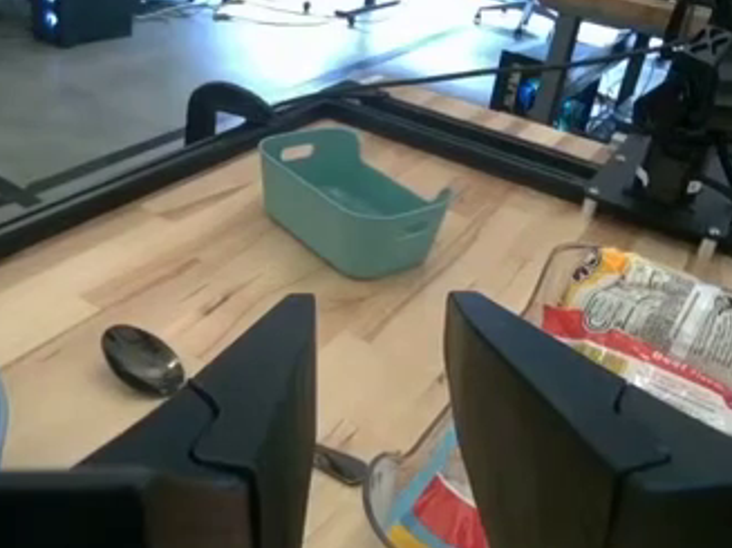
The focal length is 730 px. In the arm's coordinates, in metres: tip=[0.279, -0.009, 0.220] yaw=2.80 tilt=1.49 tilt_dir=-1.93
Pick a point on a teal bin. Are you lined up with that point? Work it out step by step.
Teal bin: at (361, 220)
Where the gripper would land if it went straight down: below the image
Offset right in the image ≈ 0.037 m
Offset up in the image ≈ 0.367 m
Image right, in the arm's axes = (cos(yaw), sin(yaw)) = (cos(2.80), sin(2.80)) = (-0.942, 0.335)
Image up, in the arm's axes = (-sin(yaw), cos(yaw)) = (-0.335, -0.942)
Move = offset right · image right + offset up · image up = 0.037 · (-0.942, 0.335) + 0.367 · (-0.335, -0.942) = (-0.158, -0.333) m
Goal = tip + move = (0.279, -0.009) + (-0.158, -0.333) = (0.121, -0.342) m
Length of the move = √((-0.158)² + (-0.333)²) = 0.369 m
Lined up (within 0.02 m)? 0.369 ≥ 0.02, so no
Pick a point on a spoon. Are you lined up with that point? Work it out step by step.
Spoon: at (144, 361)
Where the gripper would land if it went straight down: below the image
Offset right in the image ≈ -0.085 m
Offset up in the image ≈ 0.245 m
Image right, in the arm's axes = (cos(yaw), sin(yaw)) = (cos(2.80), sin(2.80)) = (-0.942, 0.335)
Image up, in the arm's axes = (-sin(yaw), cos(yaw)) = (-0.335, -0.942)
Move = offset right · image right + offset up · image up = -0.085 · (-0.942, 0.335) + 0.245 · (-0.335, -0.942) = (-0.002, -0.259) m
Goal = tip + move = (0.279, -0.009) + (-0.002, -0.259) = (0.277, -0.268) m
Length of the move = √((-0.002)² + (-0.259)²) = 0.259 m
Lined up (within 0.02 m)? 0.259 ≥ 0.02, so no
